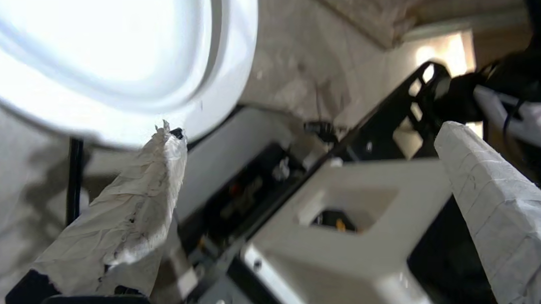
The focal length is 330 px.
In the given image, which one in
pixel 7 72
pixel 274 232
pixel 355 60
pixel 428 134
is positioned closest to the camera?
pixel 7 72

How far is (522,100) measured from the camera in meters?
0.429

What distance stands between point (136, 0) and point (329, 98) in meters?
0.705

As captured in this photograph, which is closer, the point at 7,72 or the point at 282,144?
the point at 7,72

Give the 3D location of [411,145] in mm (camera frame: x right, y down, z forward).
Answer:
(251, -12, 569)

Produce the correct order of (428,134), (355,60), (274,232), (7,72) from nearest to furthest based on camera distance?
(7,72) → (274,232) → (428,134) → (355,60)

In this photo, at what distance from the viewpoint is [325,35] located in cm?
104.9

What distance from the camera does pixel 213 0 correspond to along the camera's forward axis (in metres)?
0.443

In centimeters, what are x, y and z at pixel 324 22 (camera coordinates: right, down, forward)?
(17.5, -41.8, 104.4)

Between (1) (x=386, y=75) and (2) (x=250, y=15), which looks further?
(1) (x=386, y=75)

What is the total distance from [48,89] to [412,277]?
385 mm

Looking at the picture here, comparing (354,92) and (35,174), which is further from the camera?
(354,92)

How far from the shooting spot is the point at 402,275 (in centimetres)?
23.2

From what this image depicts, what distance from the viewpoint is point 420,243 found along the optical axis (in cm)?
24.6

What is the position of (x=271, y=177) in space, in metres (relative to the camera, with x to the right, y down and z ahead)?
(0.003, 0.053, 0.665)

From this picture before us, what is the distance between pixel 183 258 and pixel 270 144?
0.273 m

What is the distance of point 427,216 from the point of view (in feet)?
0.856

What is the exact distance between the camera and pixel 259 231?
43.5cm

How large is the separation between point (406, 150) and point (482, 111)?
5.15 inches

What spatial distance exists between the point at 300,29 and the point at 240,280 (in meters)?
0.814

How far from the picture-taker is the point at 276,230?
1.349ft

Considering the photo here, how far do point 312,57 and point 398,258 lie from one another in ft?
2.883

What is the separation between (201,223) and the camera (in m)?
0.604
